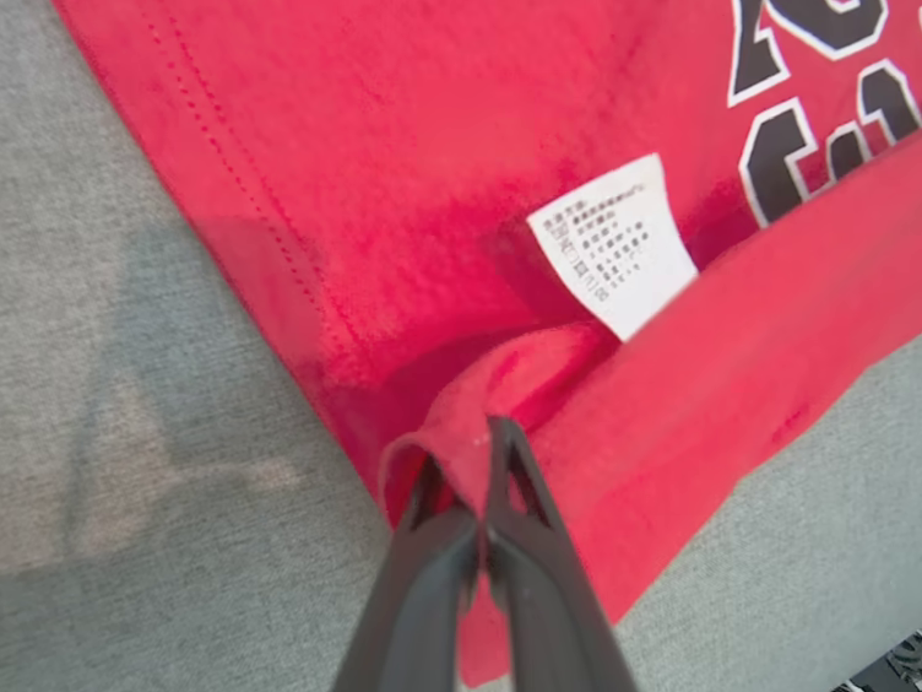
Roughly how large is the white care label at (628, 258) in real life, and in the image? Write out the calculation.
True span ≈ 3.2 cm
Opposite edges: (589, 183), (657, 312)
Span in the image = sqrt((657 - 589)^2 + (312 - 183)^2) = 146 px
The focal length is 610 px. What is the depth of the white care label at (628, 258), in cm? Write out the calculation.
Distance from the camera = focal length * true span / span in the image = 610 * 3.2 / 146 = 13.4 cm
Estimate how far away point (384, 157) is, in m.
0.14
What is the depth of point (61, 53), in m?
0.11
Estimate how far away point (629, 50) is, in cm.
15.5
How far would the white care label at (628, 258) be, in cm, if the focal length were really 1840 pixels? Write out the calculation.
Distance from the camera = focal length * true span / span in the image = 1840 * 3.2 / 146 = 40.3 cm
